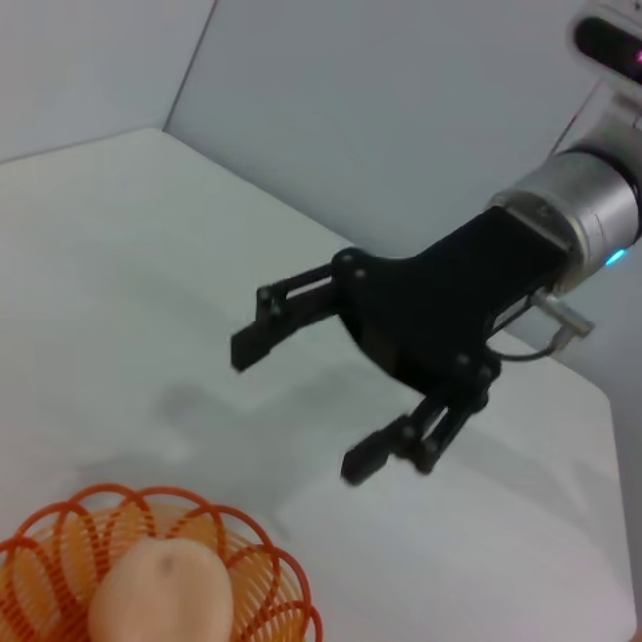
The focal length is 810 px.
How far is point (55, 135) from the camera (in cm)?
73.4
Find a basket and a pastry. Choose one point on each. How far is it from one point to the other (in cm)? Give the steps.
Basket: at (7, 574), depth ≈ 32.2 cm
Pastry: at (161, 594), depth ≈ 32.5 cm
Difference in the image plane ≈ 6.1 cm
Depth difference = 32.5 - 32.2 = 0.3 cm
Total distance = sqrt(difference in the image plane^2 + depth difference^2) = sqrt(6.1^2 + 0.3^2) = 6.1 cm
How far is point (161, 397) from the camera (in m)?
0.516
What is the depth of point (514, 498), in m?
0.604
